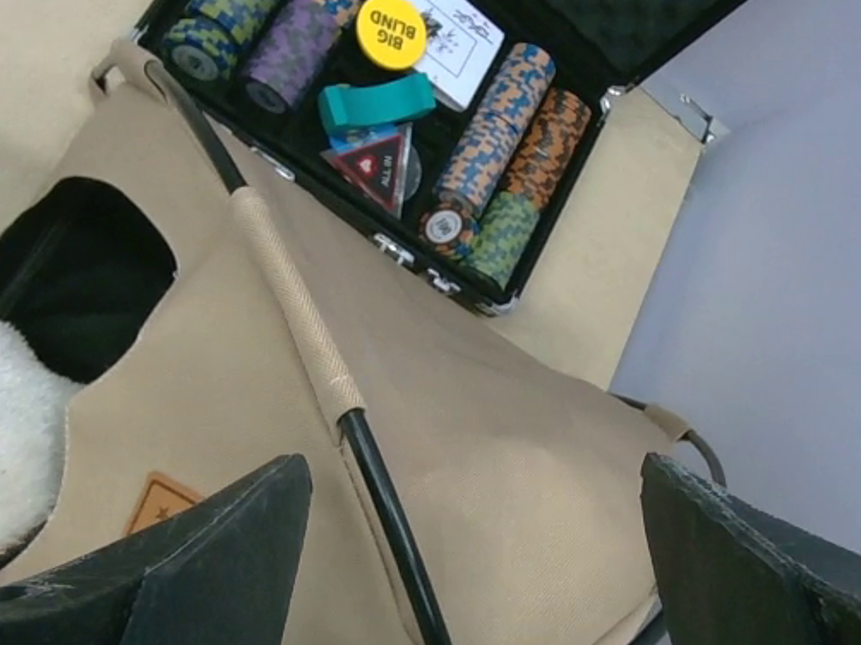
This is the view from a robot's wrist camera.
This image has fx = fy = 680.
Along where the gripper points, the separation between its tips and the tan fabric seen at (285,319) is four centimetres.
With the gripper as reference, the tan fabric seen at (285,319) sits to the left.
